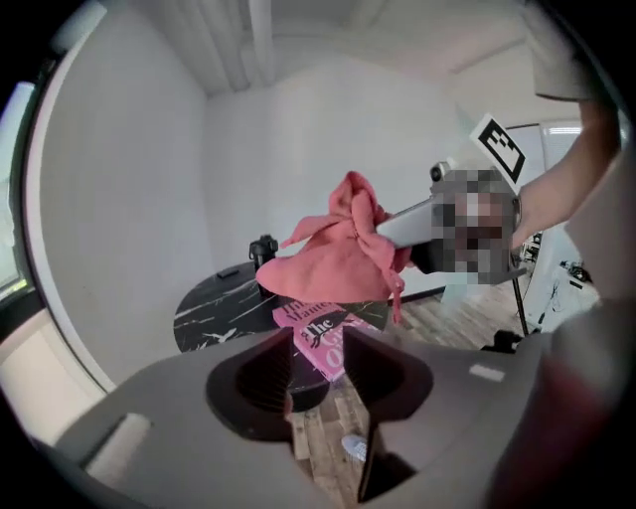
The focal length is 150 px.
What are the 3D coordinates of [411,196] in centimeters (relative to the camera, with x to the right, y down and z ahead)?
(91.8, -55.8, 125.7)

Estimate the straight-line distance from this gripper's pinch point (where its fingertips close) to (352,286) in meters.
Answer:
0.037

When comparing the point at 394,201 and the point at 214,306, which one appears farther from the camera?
the point at 394,201

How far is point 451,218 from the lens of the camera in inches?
3.58

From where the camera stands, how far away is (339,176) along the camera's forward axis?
1.116 metres

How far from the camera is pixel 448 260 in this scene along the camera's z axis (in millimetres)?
117

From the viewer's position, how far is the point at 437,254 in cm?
12.3

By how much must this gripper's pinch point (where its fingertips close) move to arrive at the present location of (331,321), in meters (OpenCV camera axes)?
(0.029, 0.121, 0.253)

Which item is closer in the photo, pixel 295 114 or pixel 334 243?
pixel 334 243

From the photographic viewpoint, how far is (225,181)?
99.3cm

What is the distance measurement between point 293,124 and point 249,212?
2.558 feet

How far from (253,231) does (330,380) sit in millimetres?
1126

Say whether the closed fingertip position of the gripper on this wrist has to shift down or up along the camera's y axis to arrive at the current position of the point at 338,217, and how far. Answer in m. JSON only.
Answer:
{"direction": "up", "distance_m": 0.086}

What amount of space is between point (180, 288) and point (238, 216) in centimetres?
75.8

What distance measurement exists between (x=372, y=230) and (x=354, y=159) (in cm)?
126.2

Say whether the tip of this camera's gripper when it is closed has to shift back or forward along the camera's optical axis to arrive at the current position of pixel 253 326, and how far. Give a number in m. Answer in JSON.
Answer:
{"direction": "forward", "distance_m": 0.268}

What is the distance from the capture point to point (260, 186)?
1050 millimetres

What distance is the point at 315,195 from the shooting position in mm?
1130

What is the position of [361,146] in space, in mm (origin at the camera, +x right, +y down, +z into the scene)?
(369, -898, 1069)

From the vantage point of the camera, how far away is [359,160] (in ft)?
3.610

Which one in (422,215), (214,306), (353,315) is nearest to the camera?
(422,215)

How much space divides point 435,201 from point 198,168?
1.433m

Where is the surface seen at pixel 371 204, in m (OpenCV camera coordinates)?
(0.046, -0.042, 0.120)

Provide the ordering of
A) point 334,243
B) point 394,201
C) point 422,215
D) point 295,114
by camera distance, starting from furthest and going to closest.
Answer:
point 394,201
point 295,114
point 334,243
point 422,215

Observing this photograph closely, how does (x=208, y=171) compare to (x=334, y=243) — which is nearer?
(x=334, y=243)

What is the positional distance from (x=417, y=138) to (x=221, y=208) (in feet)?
6.345

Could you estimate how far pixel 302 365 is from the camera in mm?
271
